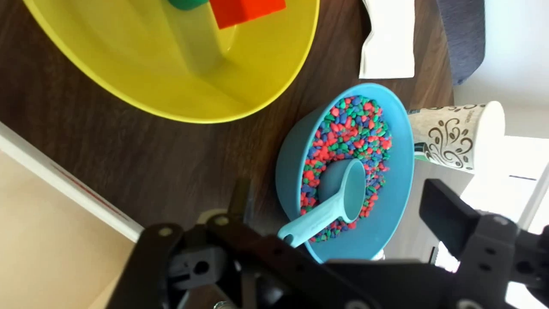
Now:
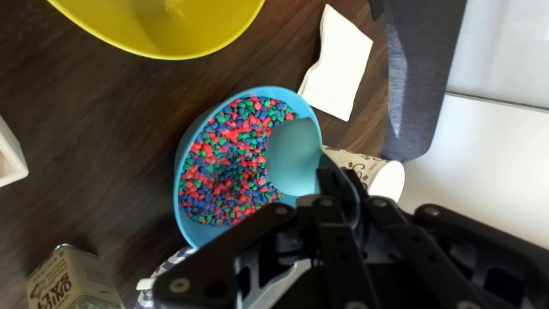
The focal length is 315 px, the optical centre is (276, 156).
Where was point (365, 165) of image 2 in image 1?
[459, 118]
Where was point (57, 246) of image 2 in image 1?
[211, 305]
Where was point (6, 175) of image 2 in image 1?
hidden
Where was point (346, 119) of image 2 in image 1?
[412, 75]
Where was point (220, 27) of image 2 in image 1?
[285, 52]
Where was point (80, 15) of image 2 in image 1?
[177, 110]
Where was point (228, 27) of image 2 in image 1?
[293, 49]
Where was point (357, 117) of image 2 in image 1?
[421, 67]
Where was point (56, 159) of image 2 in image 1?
hidden
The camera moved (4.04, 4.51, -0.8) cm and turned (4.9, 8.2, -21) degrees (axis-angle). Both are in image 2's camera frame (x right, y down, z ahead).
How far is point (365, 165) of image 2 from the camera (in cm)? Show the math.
Same point in image 1: (459, 118)
Lens distortion: small
Corrected for the turn = (459, 118) rotated by (-4.9, -8.2, 21) degrees = (401, 202)
Disparity in y = 202 − 165 = 37 px
Pixels from centre = 202 − 156 = 46 px
Depth = (focal length × move down − pixels from centre × move ahead) / disparity = (315 × 4.51 − 46 × (-0.8)) / 37 = (1420.65 − (-36.8)) / 37 = 1457.45 / 37 = 39.4 cm
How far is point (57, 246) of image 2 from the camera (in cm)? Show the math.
Same point in image 1: (211, 305)
Lens distortion: small
Corrected for the turn = (211, 305) rotated by (-4.9, -8.2, 21) degrees = (99, 302)
Disparity in y = 302 − 246 = 56 px
Pixels from centre = 302 − 156 = 146 px
Depth = (focal length × move down − pixels from centre × move ahead) / disparity = (315 × 4.51 − 146 × (-0.8)) / 56 = (1420.65 − (-116.8)) / 56 = 1537.45 / 56 = 27.5 cm
